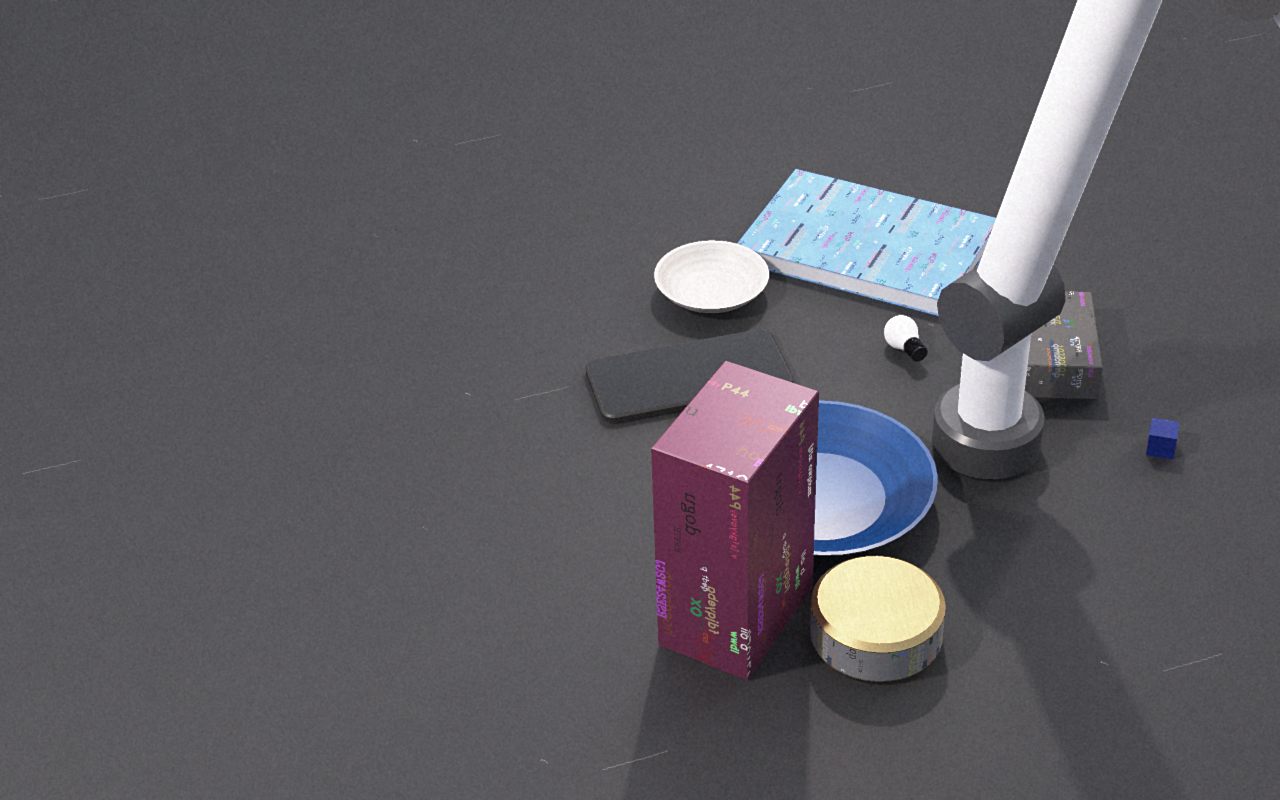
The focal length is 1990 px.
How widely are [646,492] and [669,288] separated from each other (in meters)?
0.228

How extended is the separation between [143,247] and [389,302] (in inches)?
9.00

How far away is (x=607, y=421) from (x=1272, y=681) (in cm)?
49.6

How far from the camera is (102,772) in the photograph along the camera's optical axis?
48.03 inches

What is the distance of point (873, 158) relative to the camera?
5.628 ft

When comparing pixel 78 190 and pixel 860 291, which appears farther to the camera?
pixel 78 190

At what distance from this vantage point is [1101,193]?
1664 millimetres

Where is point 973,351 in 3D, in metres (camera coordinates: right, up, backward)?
(0.224, 0.033, -1.336)

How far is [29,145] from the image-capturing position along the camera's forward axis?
1.775m

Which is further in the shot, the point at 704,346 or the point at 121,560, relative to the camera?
the point at 704,346

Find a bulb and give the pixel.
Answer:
[905,337]

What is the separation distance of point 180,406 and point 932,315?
57.7 centimetres

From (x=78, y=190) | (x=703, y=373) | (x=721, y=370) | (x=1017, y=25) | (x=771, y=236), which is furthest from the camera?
(x=1017, y=25)

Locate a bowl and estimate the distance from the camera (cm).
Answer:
(711, 276), 158.5 cm

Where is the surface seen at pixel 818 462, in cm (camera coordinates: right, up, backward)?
(12.7, -4.4, -141.1)

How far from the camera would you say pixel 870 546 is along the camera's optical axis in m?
1.316

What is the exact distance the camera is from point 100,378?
1516 millimetres

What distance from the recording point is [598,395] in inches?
57.86

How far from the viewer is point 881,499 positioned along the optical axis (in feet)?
4.527
